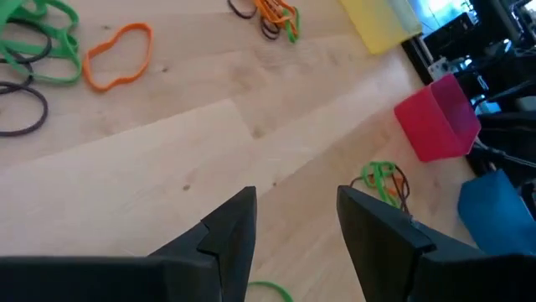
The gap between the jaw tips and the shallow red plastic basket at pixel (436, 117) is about 41.0 centimeters.
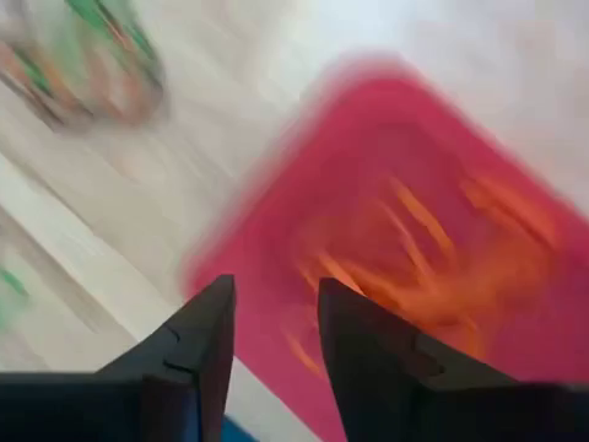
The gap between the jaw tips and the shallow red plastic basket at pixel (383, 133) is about 11.8 centimeters.
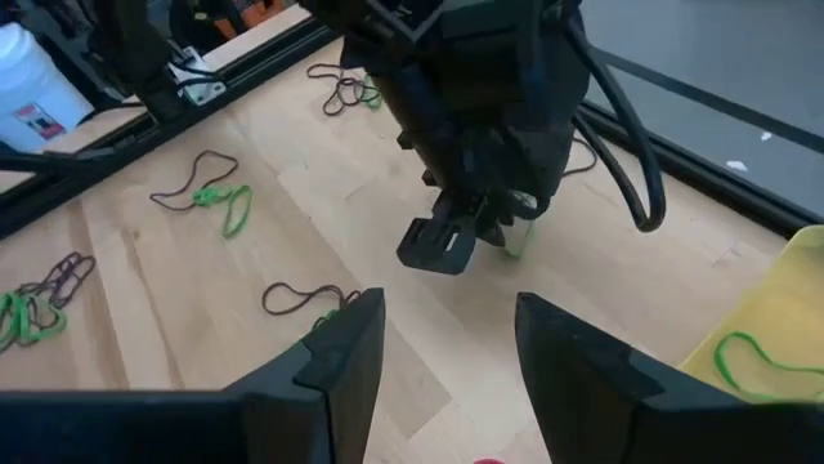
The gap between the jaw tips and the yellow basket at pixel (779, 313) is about 34.1 centimeters.
